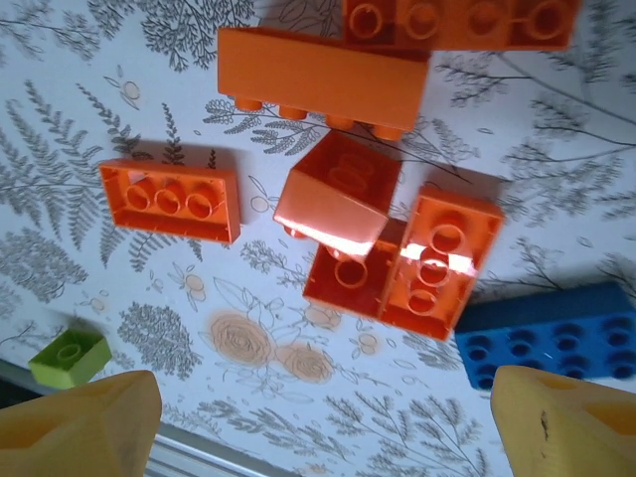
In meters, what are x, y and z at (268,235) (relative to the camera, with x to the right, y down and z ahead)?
(-0.025, -0.001, 0.184)

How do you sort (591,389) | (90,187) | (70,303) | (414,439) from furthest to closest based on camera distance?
(70,303)
(414,439)
(90,187)
(591,389)

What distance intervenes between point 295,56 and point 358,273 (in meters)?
0.084

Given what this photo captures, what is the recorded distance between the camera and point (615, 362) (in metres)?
0.142

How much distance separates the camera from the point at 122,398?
7.8 centimetres

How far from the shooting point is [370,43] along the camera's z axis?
0.115 meters

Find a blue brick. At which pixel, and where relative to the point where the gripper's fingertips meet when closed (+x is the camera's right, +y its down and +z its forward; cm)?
[552, 334], offset (8.7, 0.1, 5.4)

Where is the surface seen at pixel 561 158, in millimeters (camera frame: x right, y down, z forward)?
(85, -28, 135)

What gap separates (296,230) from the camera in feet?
0.400

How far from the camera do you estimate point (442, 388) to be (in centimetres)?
20.1

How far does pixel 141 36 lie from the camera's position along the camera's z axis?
6.07 inches

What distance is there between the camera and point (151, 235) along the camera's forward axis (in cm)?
20.4

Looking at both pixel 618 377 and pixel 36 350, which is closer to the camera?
pixel 618 377

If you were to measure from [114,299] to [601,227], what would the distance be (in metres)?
0.253

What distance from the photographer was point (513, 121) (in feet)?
0.438

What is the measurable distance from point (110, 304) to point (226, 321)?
8.1cm

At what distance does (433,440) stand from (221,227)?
170 mm

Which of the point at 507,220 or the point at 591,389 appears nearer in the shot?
the point at 591,389
